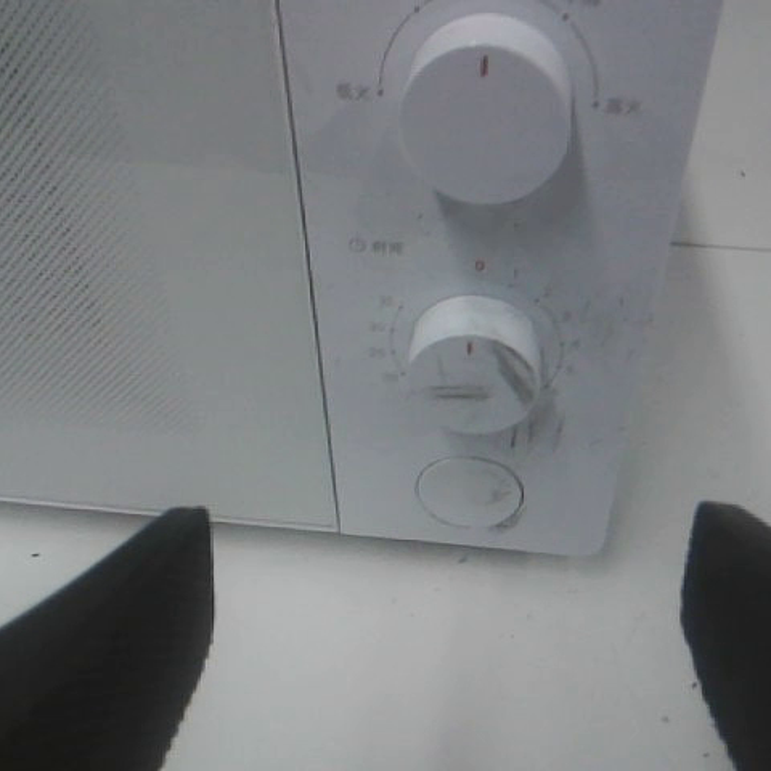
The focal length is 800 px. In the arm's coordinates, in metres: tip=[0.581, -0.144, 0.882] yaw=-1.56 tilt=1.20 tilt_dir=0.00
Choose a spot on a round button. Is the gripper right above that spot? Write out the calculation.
Round button: at (466, 490)
Going straight down, the gripper lands: below the image
Offset right in the image ≈ 0.013 m
Offset up in the image ≈ 0.099 m
Image right, in the arm's axes = (cos(yaw), sin(yaw)) = (cos(-1.56), sin(-1.56)) = (0.011, -1.000)
Image up, in the arm's axes = (-sin(yaw), cos(yaw)) = (1.000, 0.011)
Move = offset right × image right + offset up × image up = 0.013 × (0.011, -1.000) + 0.099 × (1.000, 0.011) = (0.099, -0.012) m
Target = tip + move = (0.581, -0.144) + (0.099, -0.012) = (0.680, -0.156) m
Length of the move = √(0.099² + (-0.012)²) = 0.100 m
Lined up (within 0.02 m)? 0.100 ≥ 0.02, so no
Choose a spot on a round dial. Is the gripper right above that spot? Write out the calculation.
Round dial: at (487, 97)
Going straight down, the gripper lands: below the image
Offset right in the image ≈ 0.007 m
Offset up in the image ≈ 0.089 m
Image right, in the arm's axes = (cos(yaw), sin(yaw)) = (cos(-1.56), sin(-1.56)) = (0.011, -1.000)
Image up, in the arm's axes = (-sin(yaw), cos(yaw)) = (1.000, 0.011)
Move = offset right × image right + offset up × image up = 0.007 × (0.011, -1.000) + 0.089 × (1.000, 0.011) = (0.089, -0.006) m
Target = tip + move = (0.581, -0.144) + (0.089, -0.006) = (0.670, -0.150) m
Length of the move = √(0.089² + (-0.006)²) = 0.089 m
Lined up (within 0.02 m)? 0.089 ≥ 0.02, so no
